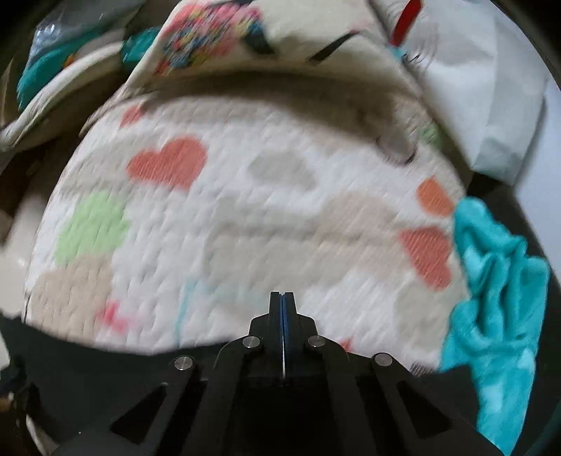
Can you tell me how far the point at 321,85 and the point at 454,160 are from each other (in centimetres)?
29.7

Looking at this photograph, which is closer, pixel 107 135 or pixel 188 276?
pixel 188 276

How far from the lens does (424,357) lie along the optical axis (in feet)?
0.546

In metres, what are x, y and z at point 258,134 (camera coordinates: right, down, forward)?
(-0.023, -0.128, 0.234)

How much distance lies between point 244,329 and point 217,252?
6.8 cm

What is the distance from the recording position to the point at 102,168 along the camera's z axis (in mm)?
183

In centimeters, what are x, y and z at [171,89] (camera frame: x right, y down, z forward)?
(-15.2, -21.9, 22.5)

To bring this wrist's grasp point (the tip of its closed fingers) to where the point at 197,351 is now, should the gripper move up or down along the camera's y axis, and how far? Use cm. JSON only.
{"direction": "down", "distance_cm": 4.8}

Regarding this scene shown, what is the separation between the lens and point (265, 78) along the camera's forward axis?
248 millimetres

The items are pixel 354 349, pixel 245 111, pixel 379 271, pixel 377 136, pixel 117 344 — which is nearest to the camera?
pixel 117 344

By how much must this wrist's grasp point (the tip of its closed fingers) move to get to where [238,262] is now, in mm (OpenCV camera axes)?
(-34, -19, 49)

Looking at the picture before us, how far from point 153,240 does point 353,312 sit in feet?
0.622

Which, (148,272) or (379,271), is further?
(379,271)

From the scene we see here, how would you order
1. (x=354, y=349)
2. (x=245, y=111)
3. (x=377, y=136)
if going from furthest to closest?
(x=377, y=136) → (x=245, y=111) → (x=354, y=349)

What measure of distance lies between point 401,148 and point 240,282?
0.995ft

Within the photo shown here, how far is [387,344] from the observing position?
0.171 meters

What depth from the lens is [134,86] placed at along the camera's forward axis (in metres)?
0.180

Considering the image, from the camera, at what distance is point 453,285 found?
0.659 ft

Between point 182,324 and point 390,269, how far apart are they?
0.657 ft

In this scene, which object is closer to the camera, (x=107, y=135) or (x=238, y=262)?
(x=238, y=262)

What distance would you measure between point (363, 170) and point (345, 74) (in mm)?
125

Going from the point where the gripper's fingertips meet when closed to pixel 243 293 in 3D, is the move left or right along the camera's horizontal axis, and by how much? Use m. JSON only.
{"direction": "left", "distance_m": 0.029}

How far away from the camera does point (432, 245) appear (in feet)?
0.712

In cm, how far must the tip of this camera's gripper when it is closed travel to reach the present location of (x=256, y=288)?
4.8

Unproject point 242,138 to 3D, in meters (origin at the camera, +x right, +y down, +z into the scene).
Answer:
(-0.041, -0.121, 0.229)

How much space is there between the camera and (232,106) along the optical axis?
0.231 m

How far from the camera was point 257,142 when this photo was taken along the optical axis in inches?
9.08
